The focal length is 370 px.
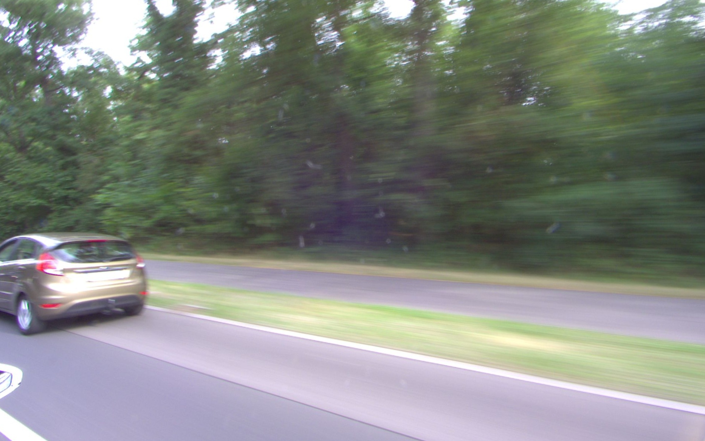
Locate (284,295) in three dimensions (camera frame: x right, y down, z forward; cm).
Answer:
(-148, 156, 800)

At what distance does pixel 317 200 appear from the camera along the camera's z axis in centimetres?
1884

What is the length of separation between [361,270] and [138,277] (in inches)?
262

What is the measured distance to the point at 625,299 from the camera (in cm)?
710

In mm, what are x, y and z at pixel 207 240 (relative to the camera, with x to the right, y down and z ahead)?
(-6824, 900, 17466)

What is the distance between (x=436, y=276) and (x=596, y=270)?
4.11 m

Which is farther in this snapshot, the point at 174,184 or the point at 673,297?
the point at 174,184

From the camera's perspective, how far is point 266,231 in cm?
1672

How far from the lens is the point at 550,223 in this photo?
9.61 m

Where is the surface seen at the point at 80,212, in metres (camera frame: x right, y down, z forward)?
(-18.17, -0.54, 24.71)

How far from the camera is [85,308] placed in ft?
16.3

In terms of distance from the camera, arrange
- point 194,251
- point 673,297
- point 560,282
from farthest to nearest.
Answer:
point 194,251 → point 560,282 → point 673,297

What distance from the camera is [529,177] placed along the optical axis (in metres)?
11.3

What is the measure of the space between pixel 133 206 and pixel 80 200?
27.9 feet

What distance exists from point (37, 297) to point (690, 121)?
14.0 metres

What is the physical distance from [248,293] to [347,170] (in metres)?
11.0

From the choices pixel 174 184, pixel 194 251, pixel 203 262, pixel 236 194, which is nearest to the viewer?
pixel 203 262

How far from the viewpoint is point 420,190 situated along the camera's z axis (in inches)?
521

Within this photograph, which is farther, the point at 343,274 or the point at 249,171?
the point at 249,171

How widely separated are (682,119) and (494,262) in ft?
19.2

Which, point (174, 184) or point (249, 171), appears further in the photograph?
point (174, 184)

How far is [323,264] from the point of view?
1272 centimetres

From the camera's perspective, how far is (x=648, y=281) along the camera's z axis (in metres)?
8.85
